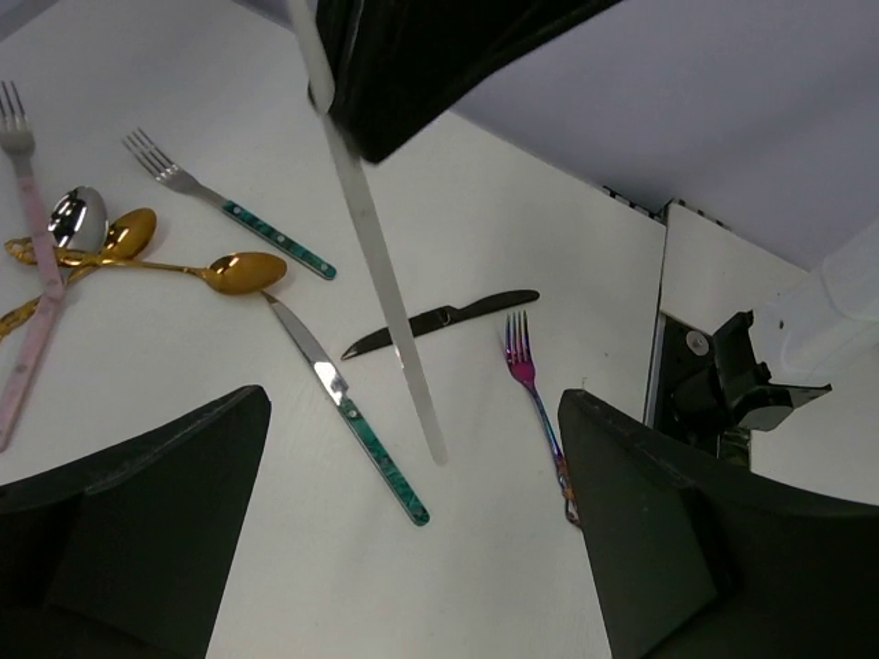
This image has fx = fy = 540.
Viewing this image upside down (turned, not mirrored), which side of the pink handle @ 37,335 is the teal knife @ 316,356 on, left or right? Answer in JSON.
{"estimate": "left"}
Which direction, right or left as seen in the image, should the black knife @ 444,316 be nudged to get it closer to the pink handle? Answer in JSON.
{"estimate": "left"}
